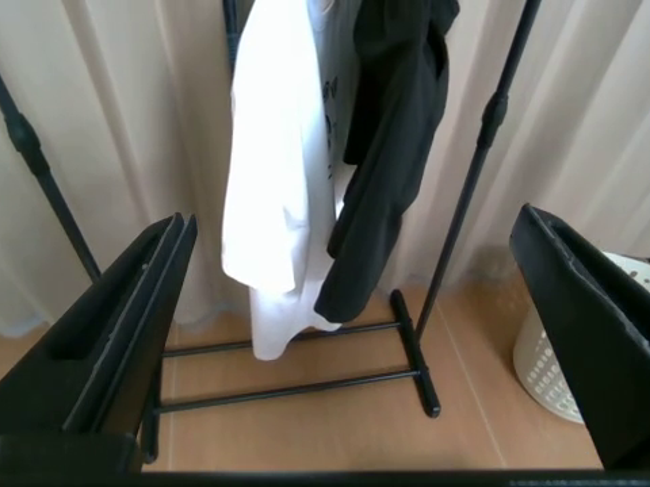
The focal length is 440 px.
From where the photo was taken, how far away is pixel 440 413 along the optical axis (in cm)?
121.6

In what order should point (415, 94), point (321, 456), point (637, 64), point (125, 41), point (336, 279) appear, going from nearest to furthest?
point (415, 94) < point (336, 279) < point (125, 41) < point (637, 64) < point (321, 456)

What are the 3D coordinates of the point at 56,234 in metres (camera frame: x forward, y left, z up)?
(1.079, 0.660, 0.022)

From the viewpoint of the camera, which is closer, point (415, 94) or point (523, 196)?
point (415, 94)

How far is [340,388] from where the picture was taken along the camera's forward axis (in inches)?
49.33

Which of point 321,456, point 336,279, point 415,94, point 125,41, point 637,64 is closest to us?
point 415,94

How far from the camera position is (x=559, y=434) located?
3.895 feet

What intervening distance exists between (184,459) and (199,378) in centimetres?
21.4

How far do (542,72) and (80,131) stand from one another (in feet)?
3.051

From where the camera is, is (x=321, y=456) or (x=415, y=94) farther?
(x=321, y=456)

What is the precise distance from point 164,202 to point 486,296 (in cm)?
105.6

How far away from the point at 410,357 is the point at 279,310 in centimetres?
64.7

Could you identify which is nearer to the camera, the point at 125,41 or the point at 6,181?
the point at 125,41

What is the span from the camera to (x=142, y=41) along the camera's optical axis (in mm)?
743

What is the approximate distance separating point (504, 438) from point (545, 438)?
10.9 cm

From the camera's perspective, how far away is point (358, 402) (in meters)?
1.230

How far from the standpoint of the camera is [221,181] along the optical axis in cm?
103.2

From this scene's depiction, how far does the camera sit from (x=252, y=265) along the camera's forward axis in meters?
0.491

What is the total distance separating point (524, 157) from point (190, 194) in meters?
0.808

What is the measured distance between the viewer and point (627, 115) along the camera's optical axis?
1.030 m

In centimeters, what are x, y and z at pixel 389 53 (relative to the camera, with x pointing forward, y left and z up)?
(48.1, -6.9, 20.5)

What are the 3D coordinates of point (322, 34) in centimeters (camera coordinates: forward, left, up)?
(56.0, 0.3, 26.3)

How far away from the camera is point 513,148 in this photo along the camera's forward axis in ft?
3.463
